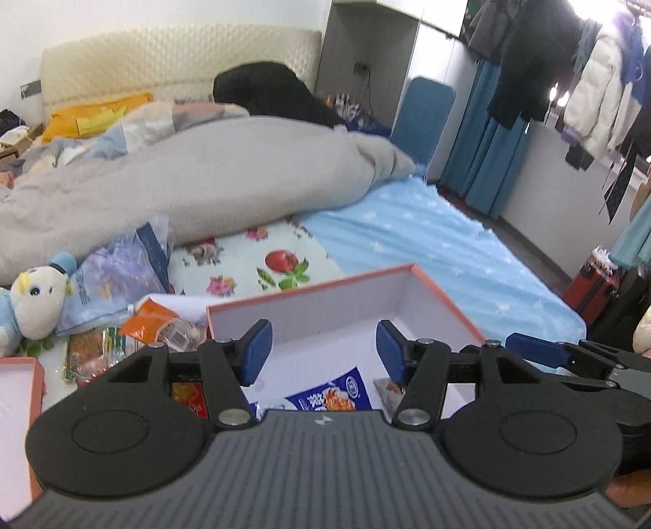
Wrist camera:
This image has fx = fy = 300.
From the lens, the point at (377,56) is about one hundred seventy-eight centimetres away.
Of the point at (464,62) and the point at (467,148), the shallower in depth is the point at (464,62).
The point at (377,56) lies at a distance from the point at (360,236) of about one hundred seventy-three centimetres.
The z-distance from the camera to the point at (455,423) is five centimetres.
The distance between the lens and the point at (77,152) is eighty centimetres.
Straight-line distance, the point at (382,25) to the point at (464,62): sixty-six centimetres.
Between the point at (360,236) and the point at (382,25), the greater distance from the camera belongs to the point at (382,25).
